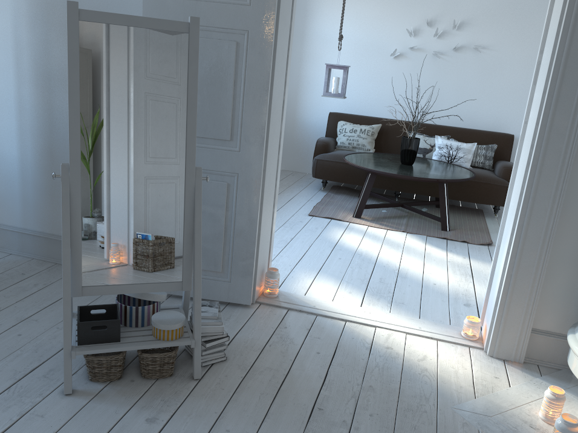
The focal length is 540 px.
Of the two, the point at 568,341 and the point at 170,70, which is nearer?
the point at 170,70

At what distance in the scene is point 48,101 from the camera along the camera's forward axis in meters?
3.16

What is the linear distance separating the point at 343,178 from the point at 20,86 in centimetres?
347

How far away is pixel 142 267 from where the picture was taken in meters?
2.26

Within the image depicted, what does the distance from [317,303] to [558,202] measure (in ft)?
4.60

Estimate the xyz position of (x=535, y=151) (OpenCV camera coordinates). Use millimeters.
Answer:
(1148, -301, 2487)

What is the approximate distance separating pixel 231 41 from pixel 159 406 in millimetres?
1724

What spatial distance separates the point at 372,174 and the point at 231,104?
8.46 ft

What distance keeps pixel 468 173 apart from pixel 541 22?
208cm

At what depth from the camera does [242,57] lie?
2.69m

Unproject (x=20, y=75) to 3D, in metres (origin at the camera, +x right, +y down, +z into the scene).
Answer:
(-1.58, -0.83, 3.17)

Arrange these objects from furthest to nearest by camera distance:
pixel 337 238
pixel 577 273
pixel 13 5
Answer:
pixel 337 238
pixel 13 5
pixel 577 273

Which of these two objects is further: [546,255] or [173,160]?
[546,255]

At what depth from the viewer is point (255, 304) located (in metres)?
3.11

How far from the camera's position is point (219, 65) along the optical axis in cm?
270

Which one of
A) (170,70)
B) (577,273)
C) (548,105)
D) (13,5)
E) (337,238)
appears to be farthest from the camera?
(337,238)

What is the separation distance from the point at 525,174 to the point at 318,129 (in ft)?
14.5

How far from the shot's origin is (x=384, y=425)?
7.03 feet

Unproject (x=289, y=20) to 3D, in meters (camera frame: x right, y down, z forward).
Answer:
(0.00, -1.05, 2.87)

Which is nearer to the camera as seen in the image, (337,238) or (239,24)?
(239,24)

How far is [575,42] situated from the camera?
7.67ft

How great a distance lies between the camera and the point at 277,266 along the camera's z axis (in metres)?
3.71

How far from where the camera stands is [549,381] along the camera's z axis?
2.59 metres
